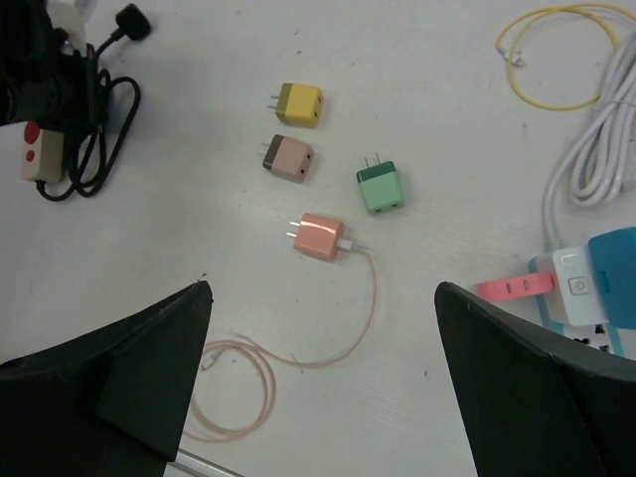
**If you cropped rows off the bottom of the photo one at a time, which of the yellow plug or the teal socket block @ x=379, y=181 would disappear first?
(A) the yellow plug (B) the teal socket block**
B

**Reading the camera's view from left to right, is the gripper reached after the teal socket block @ x=379, y=181?
(A) yes (B) no**
B

